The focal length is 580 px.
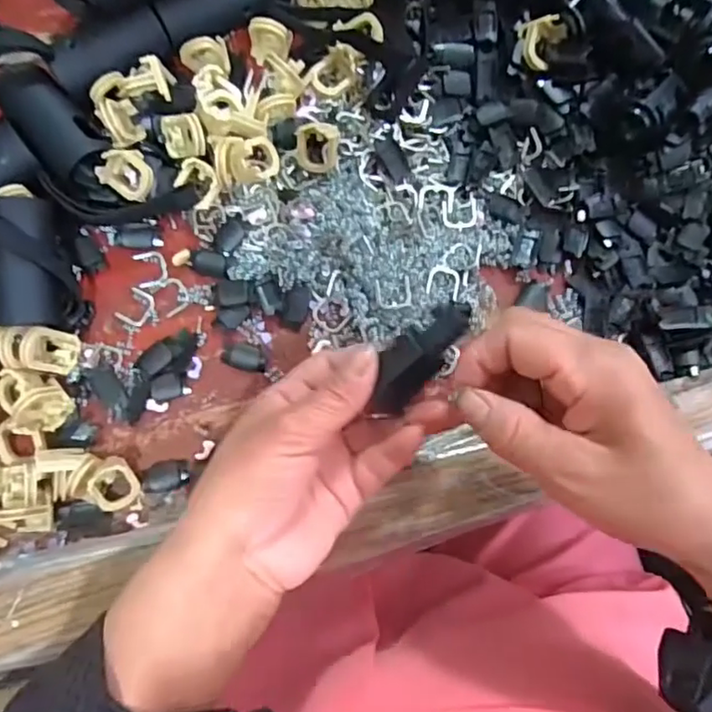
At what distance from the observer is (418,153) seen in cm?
33.2

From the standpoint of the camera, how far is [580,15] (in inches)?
11.85

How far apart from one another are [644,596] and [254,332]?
0.29m

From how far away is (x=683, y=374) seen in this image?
1.047 feet

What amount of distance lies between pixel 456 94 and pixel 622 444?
0.22 metres

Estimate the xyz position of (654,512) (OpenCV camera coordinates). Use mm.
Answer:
(101, 53, 197)

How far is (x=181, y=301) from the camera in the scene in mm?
316

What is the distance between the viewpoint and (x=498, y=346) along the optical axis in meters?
0.22

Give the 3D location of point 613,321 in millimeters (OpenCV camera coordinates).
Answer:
(143, -19, 322)

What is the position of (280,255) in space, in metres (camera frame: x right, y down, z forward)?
(-0.041, -0.055, 0.319)

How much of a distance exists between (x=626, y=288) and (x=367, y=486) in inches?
7.34

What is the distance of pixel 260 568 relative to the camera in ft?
0.74

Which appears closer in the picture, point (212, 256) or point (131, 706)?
point (131, 706)

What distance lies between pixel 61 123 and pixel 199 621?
24.7 centimetres

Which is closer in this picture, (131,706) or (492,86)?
(131,706)

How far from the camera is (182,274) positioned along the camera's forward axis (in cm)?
32.1

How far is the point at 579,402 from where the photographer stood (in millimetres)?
205

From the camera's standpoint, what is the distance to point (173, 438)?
311 millimetres

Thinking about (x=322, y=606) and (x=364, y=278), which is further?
(x=322, y=606)

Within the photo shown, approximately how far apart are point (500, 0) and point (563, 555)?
0.35m

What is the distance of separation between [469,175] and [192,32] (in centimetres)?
16.8
